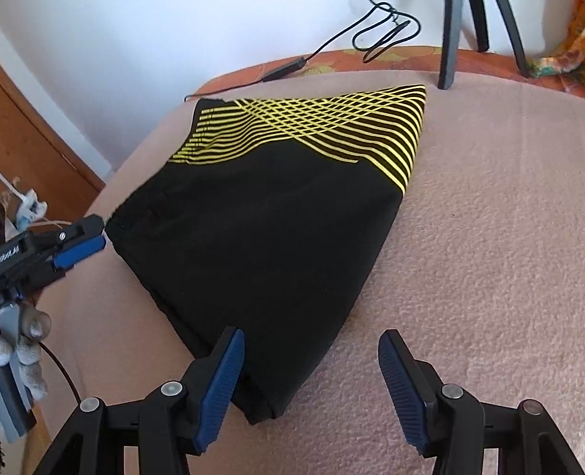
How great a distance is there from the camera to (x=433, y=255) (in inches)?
5.63

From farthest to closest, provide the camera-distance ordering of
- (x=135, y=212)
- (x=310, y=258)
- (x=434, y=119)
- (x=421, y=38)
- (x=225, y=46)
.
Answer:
(x=225, y=46)
(x=421, y=38)
(x=135, y=212)
(x=434, y=119)
(x=310, y=258)

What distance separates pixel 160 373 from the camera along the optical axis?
0.17m

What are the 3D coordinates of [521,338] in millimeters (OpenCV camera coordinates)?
(107, 46, 100)

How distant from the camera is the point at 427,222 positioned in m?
0.15

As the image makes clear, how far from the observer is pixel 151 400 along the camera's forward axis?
0.217 ft

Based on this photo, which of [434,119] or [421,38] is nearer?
[434,119]

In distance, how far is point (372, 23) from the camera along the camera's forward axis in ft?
0.99

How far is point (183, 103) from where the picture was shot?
48.8cm

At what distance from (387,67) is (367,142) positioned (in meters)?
0.17

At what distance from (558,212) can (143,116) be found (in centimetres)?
98.2

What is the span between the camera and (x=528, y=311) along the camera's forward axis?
0.344ft

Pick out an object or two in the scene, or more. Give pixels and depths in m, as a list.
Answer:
- folded black pants (277, 231): 0.179 m
- fuzzy pink blanket (520, 235): 0.127 m

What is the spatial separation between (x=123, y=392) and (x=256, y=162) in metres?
0.21

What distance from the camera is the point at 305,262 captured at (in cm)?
16.2

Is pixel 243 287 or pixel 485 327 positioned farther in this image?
pixel 243 287

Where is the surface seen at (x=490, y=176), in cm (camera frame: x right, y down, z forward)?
(12.6, -4.1, 15.4)

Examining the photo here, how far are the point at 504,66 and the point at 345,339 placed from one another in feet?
1.07
